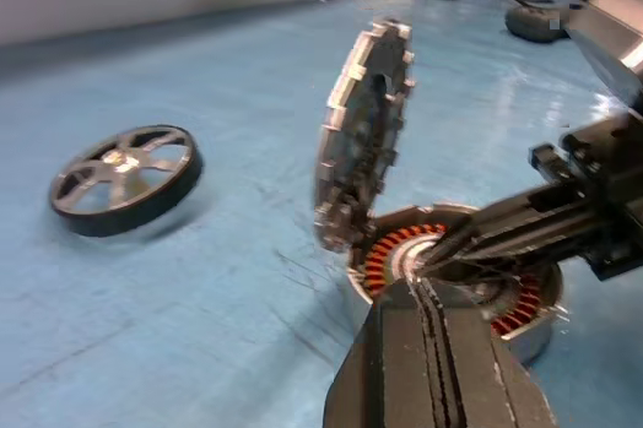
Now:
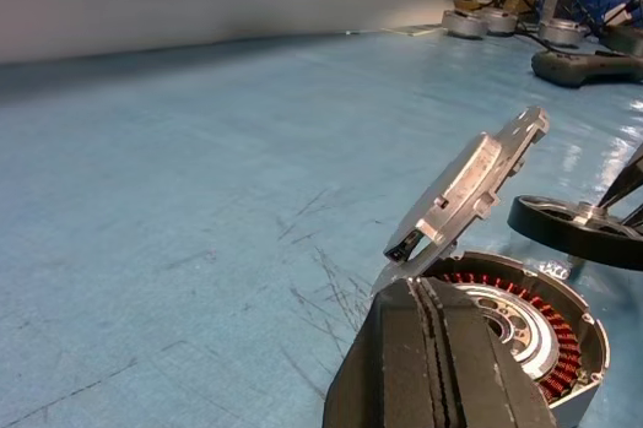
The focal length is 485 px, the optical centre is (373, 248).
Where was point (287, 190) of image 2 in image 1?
[266, 159]
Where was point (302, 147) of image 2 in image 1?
[279, 117]
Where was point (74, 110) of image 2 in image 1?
[49, 93]
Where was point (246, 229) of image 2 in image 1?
[227, 198]
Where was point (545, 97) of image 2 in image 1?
[519, 54]
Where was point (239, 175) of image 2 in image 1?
[219, 147]
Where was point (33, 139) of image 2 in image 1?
[12, 123]
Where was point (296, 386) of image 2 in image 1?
[282, 336]
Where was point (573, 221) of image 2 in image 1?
moved
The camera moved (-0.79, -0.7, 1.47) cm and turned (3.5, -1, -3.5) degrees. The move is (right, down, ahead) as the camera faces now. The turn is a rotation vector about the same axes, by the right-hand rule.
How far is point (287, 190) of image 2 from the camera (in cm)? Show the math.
In image 1: (266, 159)
Lens distortion: small
Without the rotation = (266, 159) rotated by (-3.5, 1, 3.5) degrees = (280, 184)
Shift in x = 280 - 287 = -7 px, too small to triangulate
Depth ≈ 33.3 cm
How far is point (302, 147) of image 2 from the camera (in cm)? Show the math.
In image 1: (279, 117)
Lens distortion: small
Without the rotation = (279, 117) rotated by (-3.5, 1, 3.5) degrees = (296, 144)
Shift in x = 296 - 302 = -6 px, too small to triangulate
Depth ≈ 39.6 cm
